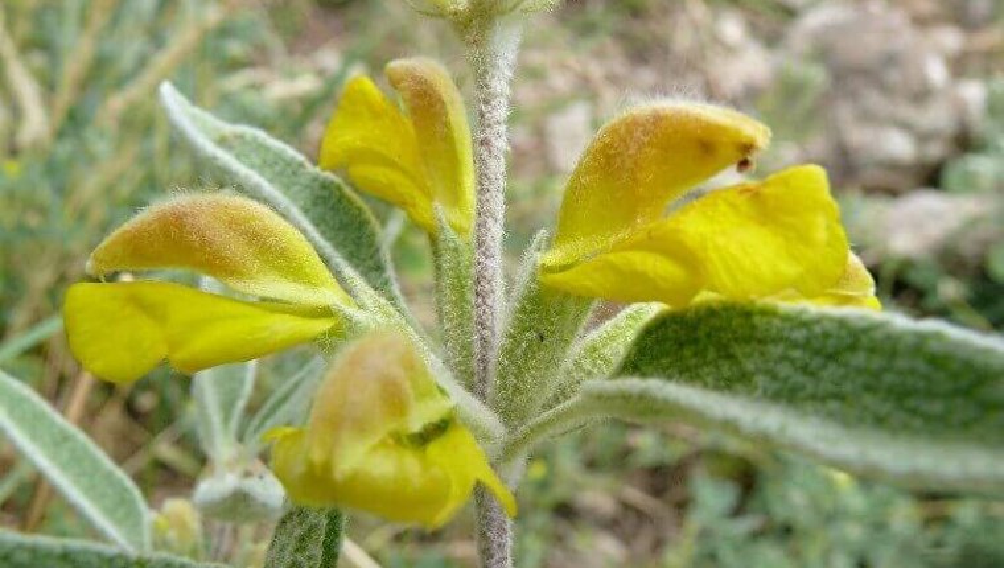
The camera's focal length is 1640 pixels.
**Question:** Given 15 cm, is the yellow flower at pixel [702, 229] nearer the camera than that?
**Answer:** Yes

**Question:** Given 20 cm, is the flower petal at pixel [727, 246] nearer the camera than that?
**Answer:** Yes

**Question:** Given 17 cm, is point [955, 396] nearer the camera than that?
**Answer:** Yes

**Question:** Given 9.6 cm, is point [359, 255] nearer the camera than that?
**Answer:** No

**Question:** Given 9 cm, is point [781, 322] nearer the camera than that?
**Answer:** No

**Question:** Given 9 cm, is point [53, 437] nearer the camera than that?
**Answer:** No

